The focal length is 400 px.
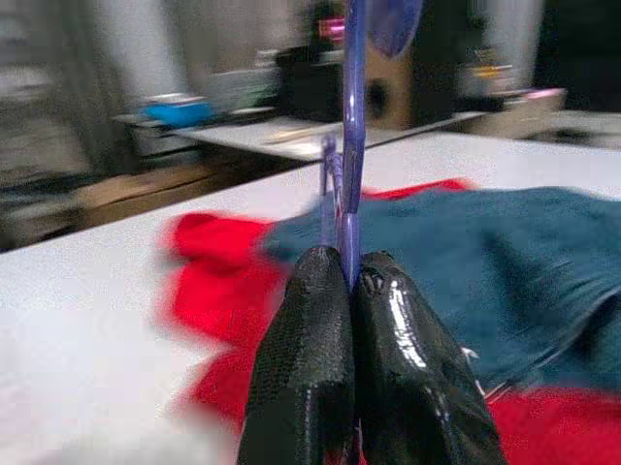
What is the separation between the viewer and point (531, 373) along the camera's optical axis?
0.742 feet

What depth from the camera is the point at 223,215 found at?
1.720ft

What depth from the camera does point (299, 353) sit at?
0.198 feet

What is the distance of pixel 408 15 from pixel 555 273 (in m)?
0.192

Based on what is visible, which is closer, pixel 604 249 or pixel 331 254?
pixel 331 254

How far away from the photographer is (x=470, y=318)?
0.264 metres

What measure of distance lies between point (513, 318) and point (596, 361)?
46 millimetres

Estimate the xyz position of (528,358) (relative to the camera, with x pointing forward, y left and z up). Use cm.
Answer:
(23.2, -12.2, -7.2)

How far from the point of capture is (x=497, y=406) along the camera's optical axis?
0.668 feet

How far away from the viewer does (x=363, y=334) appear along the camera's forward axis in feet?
0.233

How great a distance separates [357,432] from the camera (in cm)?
6.6

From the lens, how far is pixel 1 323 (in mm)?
382

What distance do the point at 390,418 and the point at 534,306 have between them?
21.8 cm

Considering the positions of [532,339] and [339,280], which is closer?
[339,280]

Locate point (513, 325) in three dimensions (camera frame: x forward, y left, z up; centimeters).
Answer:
(24.9, -12.2, -5.6)

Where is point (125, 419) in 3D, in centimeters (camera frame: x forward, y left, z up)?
(26.7, 12.9, -12.4)

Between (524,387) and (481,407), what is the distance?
0.618 ft

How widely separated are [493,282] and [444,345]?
0.795 ft

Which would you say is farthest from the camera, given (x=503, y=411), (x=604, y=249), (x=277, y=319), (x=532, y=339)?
(x=604, y=249)

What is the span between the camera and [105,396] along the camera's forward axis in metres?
0.287

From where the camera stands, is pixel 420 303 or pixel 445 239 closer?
pixel 420 303

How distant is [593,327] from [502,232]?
0.351 feet

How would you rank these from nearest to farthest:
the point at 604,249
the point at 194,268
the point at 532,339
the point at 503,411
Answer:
the point at 503,411 < the point at 532,339 < the point at 604,249 < the point at 194,268
